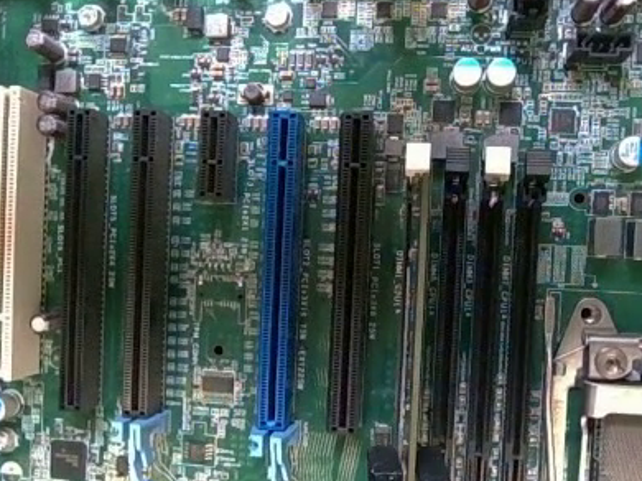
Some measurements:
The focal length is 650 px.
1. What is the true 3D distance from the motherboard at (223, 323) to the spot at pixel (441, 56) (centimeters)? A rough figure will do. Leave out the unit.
10
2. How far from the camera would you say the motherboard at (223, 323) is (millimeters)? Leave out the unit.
195
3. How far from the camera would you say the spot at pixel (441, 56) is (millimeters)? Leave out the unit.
188
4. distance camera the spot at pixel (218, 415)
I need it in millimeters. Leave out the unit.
194
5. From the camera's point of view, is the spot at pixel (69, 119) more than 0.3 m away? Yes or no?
No
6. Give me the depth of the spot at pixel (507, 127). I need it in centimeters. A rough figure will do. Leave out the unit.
18
